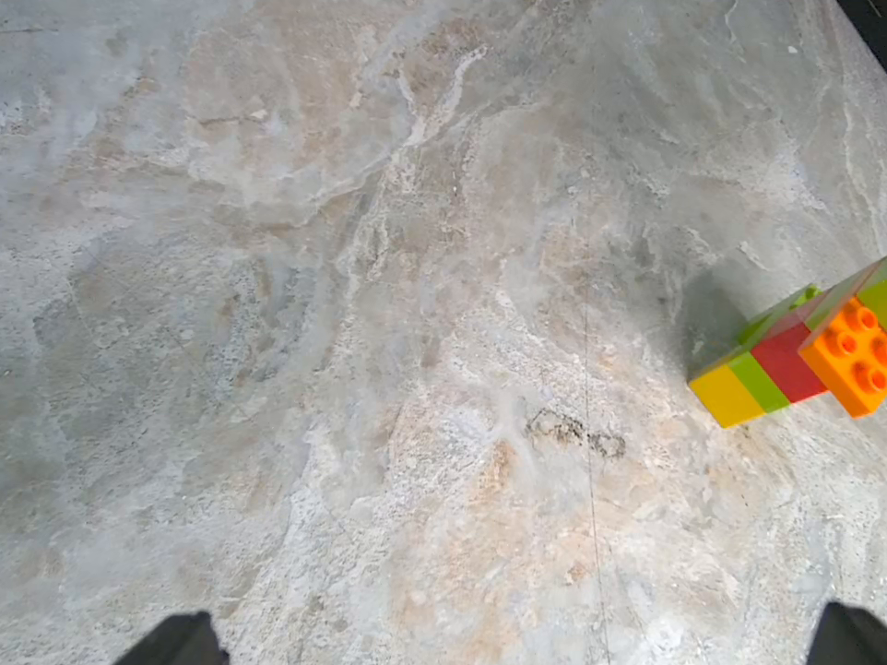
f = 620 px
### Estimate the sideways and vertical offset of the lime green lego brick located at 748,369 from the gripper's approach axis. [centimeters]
Shift 12 cm to the right and 9 cm down.

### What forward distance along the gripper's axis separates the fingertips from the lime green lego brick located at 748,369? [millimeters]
About 202 mm.

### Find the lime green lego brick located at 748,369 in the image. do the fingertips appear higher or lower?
The fingertips are lower in the image.

